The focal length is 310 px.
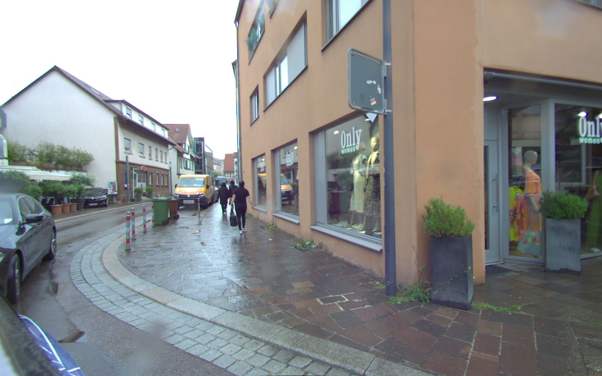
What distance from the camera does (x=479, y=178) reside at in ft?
13.8

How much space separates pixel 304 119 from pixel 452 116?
4.30 m

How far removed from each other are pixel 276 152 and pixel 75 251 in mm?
6414

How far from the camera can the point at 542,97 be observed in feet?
16.3

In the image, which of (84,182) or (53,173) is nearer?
(53,173)

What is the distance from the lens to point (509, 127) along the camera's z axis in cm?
526

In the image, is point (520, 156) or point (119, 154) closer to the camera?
point (520, 156)

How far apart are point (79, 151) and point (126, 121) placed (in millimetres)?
4275

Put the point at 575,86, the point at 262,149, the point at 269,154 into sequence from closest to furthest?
1. the point at 575,86
2. the point at 269,154
3. the point at 262,149

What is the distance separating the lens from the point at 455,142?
13.4 ft

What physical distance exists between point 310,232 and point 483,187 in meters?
4.20

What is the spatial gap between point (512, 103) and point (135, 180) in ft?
102

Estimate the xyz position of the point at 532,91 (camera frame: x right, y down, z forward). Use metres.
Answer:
(3.81, -1.50, 5.05)

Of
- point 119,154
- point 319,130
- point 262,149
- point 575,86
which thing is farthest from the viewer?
point 119,154

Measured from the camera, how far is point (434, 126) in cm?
395

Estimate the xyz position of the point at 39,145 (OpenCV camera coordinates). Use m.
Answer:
(-21.19, -3.31, 25.80)

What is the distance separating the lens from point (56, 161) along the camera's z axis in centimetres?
2269

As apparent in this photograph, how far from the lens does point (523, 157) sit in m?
5.17

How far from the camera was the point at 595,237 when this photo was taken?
4.38 meters

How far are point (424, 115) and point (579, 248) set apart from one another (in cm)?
304

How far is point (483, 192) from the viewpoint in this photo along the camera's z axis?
13.8ft

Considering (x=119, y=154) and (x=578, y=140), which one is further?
(x=119, y=154)

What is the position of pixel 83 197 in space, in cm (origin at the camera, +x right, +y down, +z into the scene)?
(-1399, 69, 2058)
